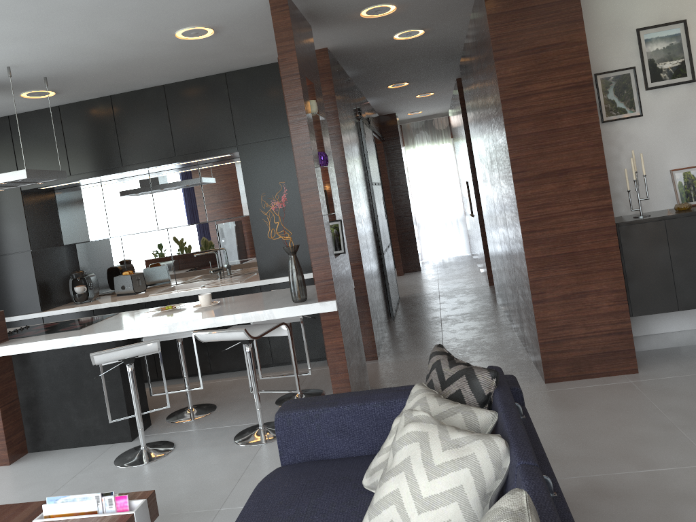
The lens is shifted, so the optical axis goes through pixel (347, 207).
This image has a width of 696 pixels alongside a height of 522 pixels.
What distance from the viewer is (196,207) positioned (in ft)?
18.6

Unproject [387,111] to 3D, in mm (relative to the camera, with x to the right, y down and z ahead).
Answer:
(608, -1473, 9183)

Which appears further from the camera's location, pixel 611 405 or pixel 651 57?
pixel 651 57

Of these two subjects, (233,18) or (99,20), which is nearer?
(99,20)

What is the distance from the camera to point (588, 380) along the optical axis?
3.65 metres

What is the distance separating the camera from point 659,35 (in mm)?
3955

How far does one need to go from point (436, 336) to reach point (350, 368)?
1892 mm

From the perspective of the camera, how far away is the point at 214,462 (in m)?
3.33

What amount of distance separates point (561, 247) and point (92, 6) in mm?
3006

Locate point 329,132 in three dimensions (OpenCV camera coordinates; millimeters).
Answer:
(-145, -607, 4843)

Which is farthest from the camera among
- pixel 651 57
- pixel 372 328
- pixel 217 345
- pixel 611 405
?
pixel 217 345

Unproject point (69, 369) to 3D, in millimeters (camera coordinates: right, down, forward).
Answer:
(-1818, 1058, 3921)

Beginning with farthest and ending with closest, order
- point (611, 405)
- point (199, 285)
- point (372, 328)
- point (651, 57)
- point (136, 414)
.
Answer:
1. point (199, 285)
2. point (372, 328)
3. point (651, 57)
4. point (136, 414)
5. point (611, 405)

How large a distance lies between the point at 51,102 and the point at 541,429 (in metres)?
4.60

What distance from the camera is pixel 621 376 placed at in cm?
362

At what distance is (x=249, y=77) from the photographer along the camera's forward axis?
506cm

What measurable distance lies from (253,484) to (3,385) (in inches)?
77.5

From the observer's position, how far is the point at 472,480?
158cm

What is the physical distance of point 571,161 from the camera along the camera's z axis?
3642mm

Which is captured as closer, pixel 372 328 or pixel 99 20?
pixel 99 20

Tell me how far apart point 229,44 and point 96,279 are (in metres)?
2.84

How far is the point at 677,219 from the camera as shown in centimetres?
361

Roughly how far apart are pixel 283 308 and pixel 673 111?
2.84m
